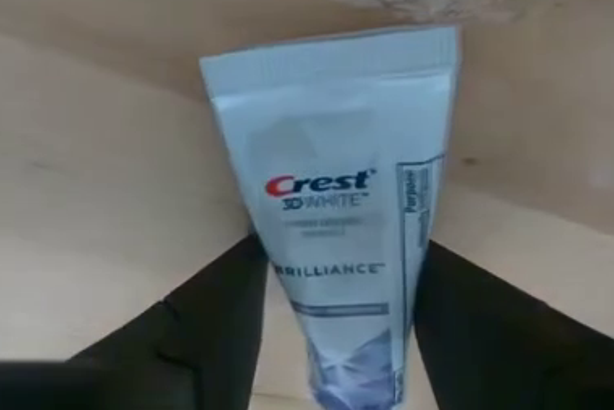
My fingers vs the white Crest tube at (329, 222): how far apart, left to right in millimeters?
5 mm to the left
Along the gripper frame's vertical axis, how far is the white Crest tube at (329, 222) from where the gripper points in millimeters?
19 mm up
